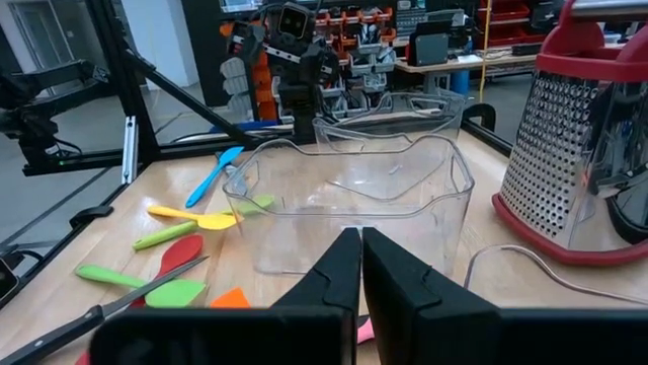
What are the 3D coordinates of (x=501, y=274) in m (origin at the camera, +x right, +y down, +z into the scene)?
(0.184, 0.094, 0.338)

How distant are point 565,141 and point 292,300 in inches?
14.20

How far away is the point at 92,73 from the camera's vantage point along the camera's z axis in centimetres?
71.8

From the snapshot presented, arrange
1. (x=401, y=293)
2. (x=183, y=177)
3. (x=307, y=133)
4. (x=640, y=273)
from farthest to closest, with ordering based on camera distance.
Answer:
(x=307, y=133) > (x=183, y=177) > (x=640, y=273) > (x=401, y=293)

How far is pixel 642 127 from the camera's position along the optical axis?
28.4cm

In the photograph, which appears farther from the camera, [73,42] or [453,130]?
[73,42]

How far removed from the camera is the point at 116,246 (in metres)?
0.45

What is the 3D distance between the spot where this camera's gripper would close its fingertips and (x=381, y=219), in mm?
200

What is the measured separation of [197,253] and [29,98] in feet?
1.93

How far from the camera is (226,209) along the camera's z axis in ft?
1.70

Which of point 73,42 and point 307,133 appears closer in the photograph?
point 307,133

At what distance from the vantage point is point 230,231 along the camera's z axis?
0.46 m

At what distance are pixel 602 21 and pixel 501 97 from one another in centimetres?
414.3

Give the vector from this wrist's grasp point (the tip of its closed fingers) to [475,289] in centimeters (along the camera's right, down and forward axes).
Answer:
(13.9, 8.6, 21.4)

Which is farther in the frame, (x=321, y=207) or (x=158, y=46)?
(x=158, y=46)

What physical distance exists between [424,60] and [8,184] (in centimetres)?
370.0

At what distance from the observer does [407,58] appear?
2322 mm

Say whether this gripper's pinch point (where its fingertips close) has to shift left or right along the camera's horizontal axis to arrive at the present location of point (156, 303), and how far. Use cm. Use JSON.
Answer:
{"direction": "left", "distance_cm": 17.7}

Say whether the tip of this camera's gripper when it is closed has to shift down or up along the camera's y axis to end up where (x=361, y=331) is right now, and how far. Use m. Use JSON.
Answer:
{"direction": "down", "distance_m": 0.108}

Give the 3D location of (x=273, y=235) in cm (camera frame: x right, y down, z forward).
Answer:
(-5.3, 5.3, 33.9)

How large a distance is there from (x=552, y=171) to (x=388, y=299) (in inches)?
13.52

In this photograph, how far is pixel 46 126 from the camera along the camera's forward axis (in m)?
0.70

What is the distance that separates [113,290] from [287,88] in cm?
48.1

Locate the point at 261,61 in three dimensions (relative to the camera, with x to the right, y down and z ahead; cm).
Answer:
(-11.0, -21.2, 56.1)

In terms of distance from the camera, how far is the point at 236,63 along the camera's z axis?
8.528ft

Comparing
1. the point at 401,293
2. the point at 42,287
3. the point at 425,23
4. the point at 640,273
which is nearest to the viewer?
the point at 401,293

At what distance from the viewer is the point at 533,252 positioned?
0.36 metres
